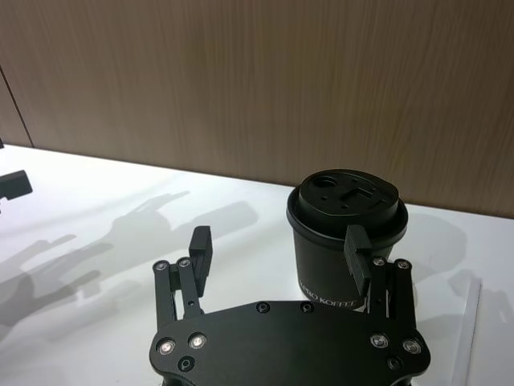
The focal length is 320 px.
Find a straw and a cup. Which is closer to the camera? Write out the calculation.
Straw: pixel (472, 319), depth ≈ 26.4 cm
Cup: pixel (326, 249), depth ≈ 21.7 cm
Comparison: 21.7 < 26.4
Closer: cup
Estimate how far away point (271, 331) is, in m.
0.110
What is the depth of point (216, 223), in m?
0.403
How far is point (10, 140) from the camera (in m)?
0.607
